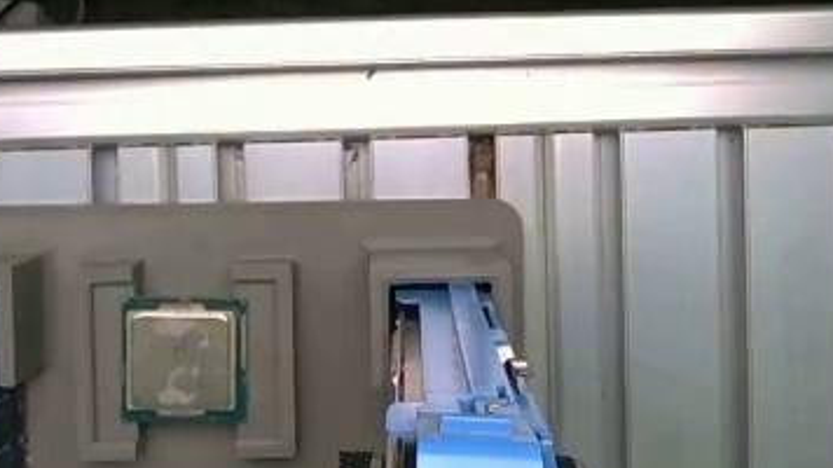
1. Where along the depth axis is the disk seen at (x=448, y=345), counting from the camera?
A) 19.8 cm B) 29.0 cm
A)
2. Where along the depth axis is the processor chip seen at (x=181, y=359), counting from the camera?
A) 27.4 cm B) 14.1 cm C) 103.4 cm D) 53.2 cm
A)
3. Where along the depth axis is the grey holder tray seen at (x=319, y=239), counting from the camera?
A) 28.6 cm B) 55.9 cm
A)
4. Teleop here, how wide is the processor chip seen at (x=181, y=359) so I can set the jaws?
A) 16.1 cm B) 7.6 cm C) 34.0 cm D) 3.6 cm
D)
